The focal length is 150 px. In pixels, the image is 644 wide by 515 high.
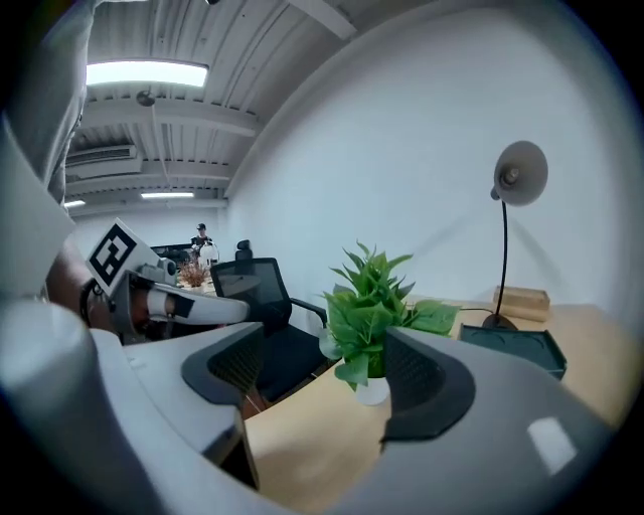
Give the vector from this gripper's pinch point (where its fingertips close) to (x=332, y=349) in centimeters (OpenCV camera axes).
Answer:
(2.5, 12.0, 14.2)

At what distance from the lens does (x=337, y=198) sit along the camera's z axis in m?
0.999

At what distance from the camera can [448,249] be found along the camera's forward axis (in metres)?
0.570

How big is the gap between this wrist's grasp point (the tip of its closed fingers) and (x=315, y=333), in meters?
1.446

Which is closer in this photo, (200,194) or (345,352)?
(345,352)

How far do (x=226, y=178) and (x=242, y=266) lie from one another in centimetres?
319.5

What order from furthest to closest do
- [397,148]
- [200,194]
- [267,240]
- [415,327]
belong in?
1. [200,194]
2. [267,240]
3. [397,148]
4. [415,327]

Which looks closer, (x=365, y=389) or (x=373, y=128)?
(x=365, y=389)

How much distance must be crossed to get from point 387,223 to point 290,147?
126.9 cm

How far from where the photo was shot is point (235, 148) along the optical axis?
233.3cm

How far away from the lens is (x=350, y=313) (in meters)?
0.208

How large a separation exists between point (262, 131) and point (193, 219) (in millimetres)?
3668

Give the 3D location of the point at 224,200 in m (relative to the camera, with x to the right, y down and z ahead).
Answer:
(-2.899, -1.587, 3.922)

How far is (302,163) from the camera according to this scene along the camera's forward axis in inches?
48.20

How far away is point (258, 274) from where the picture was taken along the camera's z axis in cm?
98.2

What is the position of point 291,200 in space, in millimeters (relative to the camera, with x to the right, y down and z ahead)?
(-303, -515, 1400)

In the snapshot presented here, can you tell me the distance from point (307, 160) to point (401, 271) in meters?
1.129

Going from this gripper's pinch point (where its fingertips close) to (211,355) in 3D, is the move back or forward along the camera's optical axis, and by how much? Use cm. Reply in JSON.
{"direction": "back", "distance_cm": 6.2}

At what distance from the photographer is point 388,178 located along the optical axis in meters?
0.730

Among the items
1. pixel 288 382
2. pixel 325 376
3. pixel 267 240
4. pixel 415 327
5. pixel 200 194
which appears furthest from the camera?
pixel 200 194

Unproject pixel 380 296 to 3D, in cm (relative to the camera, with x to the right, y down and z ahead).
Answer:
(8.6, 6.3, 21.4)

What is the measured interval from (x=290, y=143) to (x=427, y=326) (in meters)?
1.751

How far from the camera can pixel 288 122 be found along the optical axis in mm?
1328

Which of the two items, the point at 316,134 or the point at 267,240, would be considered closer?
the point at 316,134

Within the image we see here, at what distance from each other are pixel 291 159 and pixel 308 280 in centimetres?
117.9

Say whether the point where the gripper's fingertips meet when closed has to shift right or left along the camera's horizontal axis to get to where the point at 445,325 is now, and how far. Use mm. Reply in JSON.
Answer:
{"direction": "right", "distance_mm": 165}

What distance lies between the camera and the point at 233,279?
85.5cm
